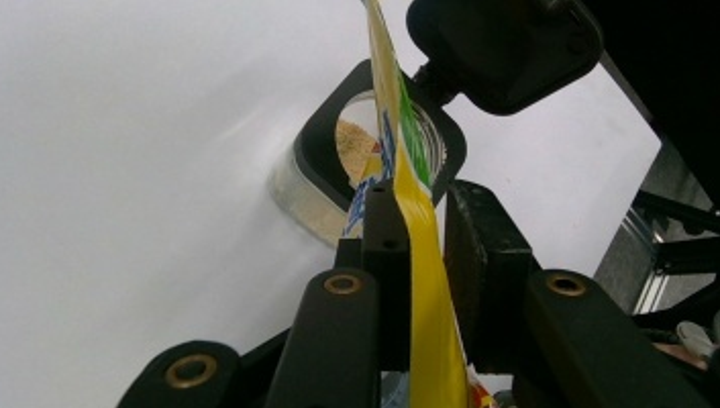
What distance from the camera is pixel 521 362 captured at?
7.7cm

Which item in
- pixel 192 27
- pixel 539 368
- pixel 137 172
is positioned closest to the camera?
pixel 539 368

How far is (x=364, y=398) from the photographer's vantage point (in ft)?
0.17

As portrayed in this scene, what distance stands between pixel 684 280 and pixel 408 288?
172.5cm

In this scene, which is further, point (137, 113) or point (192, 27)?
point (192, 27)

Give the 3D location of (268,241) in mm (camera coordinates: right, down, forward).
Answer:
(-54, 22, 264)

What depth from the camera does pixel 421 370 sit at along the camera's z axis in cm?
7.8

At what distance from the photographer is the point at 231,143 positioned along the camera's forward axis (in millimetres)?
268

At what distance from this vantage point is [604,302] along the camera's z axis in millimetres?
67

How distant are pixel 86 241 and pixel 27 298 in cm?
3.5

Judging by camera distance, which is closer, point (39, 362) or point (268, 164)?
point (39, 362)

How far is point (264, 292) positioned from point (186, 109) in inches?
4.56

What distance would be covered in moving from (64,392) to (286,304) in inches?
4.44

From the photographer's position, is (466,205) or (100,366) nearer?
(466,205)

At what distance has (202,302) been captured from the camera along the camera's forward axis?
244 mm

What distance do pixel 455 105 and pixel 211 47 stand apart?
0.18m

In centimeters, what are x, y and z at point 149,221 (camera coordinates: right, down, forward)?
(-11.3, 0.9, 24.3)

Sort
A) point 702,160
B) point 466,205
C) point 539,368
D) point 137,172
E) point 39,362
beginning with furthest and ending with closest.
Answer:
point 702,160
point 137,172
point 39,362
point 466,205
point 539,368

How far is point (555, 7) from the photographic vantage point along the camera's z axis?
16.9 cm

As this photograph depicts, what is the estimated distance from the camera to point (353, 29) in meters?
0.32

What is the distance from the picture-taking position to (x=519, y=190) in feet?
1.14

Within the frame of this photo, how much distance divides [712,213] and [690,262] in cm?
16.2

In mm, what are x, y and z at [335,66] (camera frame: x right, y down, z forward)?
(-16, -94, 304)
